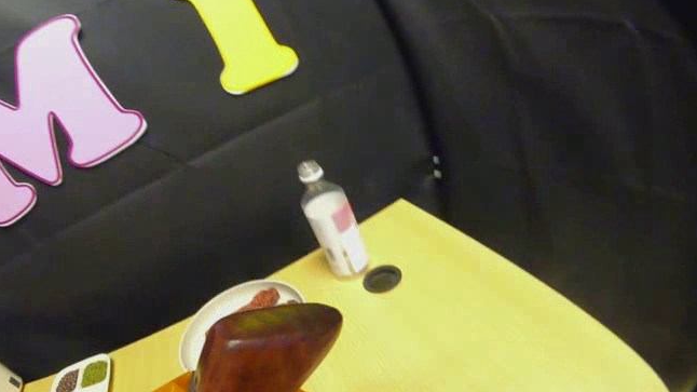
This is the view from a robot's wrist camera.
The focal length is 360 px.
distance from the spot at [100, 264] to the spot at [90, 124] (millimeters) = 301
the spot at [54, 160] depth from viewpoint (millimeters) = 431
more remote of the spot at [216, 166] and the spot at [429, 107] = spot at [429, 107]
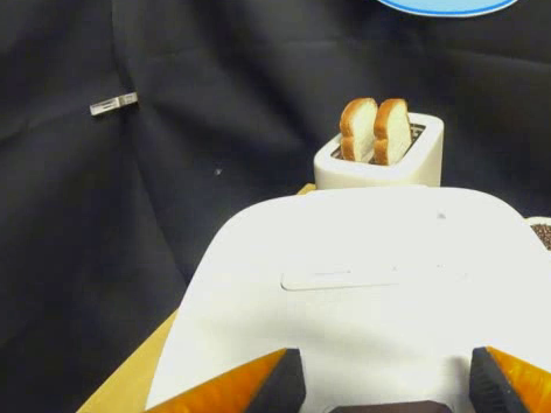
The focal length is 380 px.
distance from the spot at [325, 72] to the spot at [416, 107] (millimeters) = 169
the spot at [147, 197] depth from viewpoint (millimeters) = 826
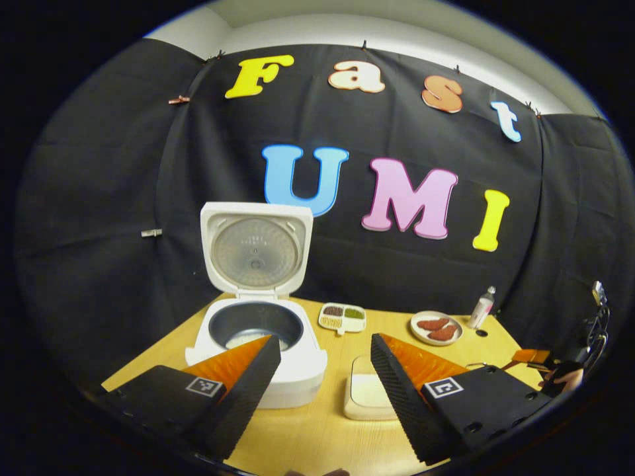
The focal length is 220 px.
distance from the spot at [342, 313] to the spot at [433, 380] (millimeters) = 647
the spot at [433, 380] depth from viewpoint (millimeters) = 69
